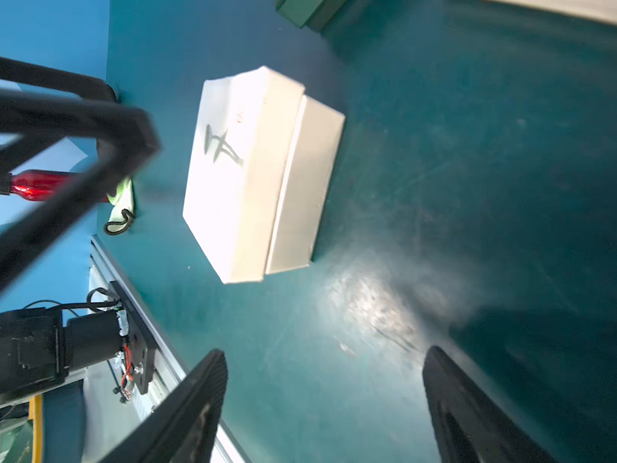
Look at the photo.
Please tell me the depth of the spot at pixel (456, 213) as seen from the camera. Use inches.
4.1 in

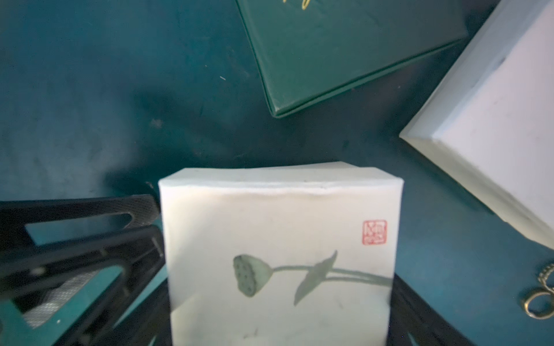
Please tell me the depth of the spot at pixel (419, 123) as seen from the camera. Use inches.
4.0 in

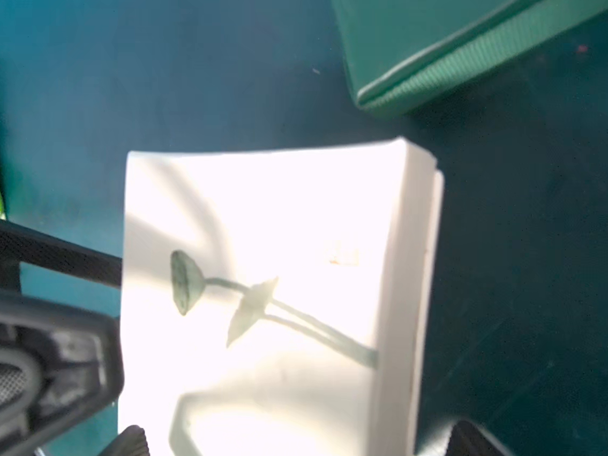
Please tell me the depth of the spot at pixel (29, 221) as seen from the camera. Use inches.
11.2 in

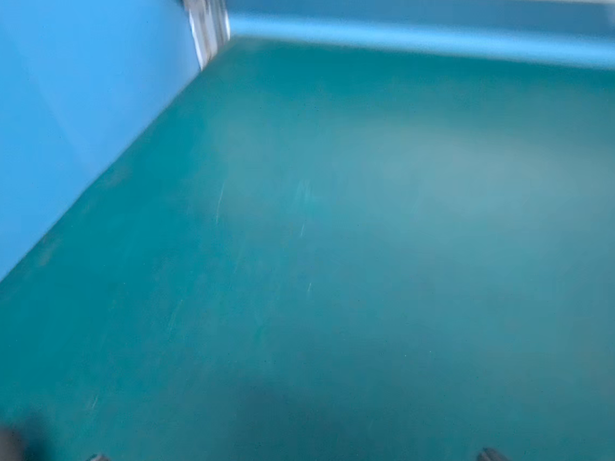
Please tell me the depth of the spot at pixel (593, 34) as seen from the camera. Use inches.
13.6 in

